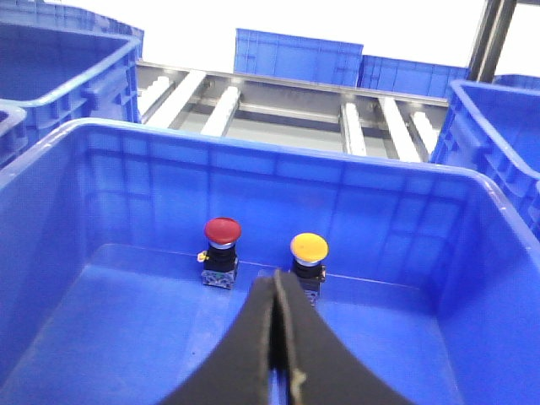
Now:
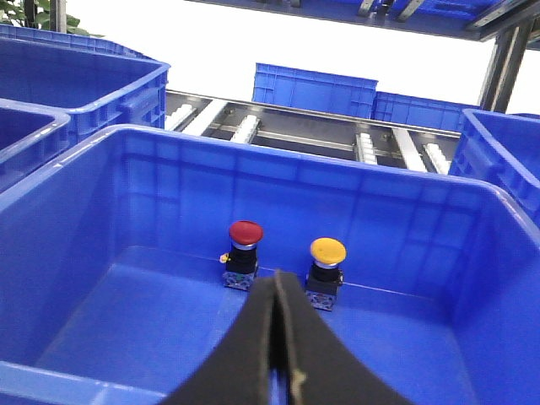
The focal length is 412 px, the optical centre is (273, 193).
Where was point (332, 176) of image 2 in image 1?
[312, 169]
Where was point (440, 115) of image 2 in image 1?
[428, 78]
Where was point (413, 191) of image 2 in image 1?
[397, 182]
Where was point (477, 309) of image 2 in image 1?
[461, 302]
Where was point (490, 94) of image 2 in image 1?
[479, 55]
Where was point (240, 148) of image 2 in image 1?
[214, 141]
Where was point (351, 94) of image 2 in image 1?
[337, 59]
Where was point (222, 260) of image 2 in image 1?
[200, 259]
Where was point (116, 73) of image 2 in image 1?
[83, 51]
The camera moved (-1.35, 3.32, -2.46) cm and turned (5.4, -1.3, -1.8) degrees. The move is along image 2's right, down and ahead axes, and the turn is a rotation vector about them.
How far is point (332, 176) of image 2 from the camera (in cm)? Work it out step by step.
Same point in image 1: (312, 169)
Lens distortion: small
With the camera's turn undone = (312, 169) rotated by (-5.4, 1.3, 1.8) degrees = (322, 209)
Disparity in y = 209 - 176 = 33 px
Pixels from centre = 209 - 193 = 16 px
Depth = (focal length * move down - pixels from centre * move ahead) / disparity = (412 * 3.32 - 16 * (-2.46)) / 33 = (1367.84 - (-39.36)) / 33 = 1407.2 / 33 = 42.6 cm
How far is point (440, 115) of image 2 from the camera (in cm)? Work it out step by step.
Same point in image 1: (428, 78)
Lens distortion: small
With the camera's turn undone = (428, 78) rotated by (-5.4, 1.3, 1.8) degrees = (438, 123)
Disparity in y = 123 - 115 = 8 px, too small to triangulate
Depth by eye ~ 137.1 cm
